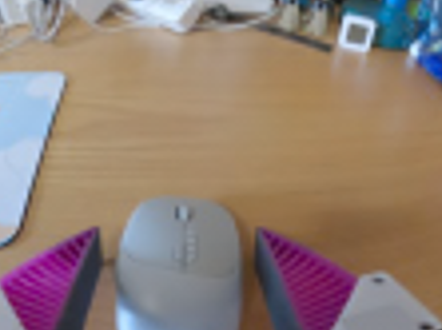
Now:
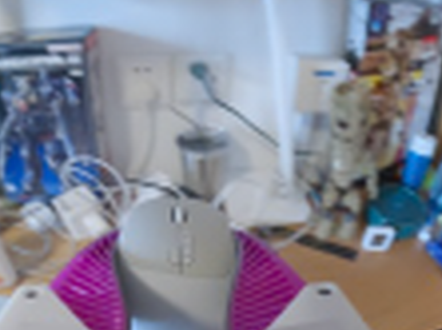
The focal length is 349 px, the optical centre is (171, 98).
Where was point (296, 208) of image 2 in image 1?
[258, 0]
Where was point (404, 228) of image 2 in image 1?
[389, 35]
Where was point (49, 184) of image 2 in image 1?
out of view
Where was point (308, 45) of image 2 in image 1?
out of view
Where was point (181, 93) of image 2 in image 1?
out of view
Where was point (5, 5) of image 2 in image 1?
out of view
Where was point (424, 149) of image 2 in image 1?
out of view
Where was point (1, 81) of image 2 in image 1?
out of view
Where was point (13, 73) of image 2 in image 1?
out of view
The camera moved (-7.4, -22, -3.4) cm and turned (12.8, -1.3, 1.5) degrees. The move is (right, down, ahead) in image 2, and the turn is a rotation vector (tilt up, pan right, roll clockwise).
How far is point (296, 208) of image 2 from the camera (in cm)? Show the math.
Same point in image 1: (258, 0)
Lens distortion: too large to triangulate
Depth by eye ≈ 53.7 cm
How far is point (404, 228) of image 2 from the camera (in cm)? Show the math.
Same point in image 1: (389, 35)
Lens distortion: too large to triangulate
Depth by eye ≈ 44.4 cm
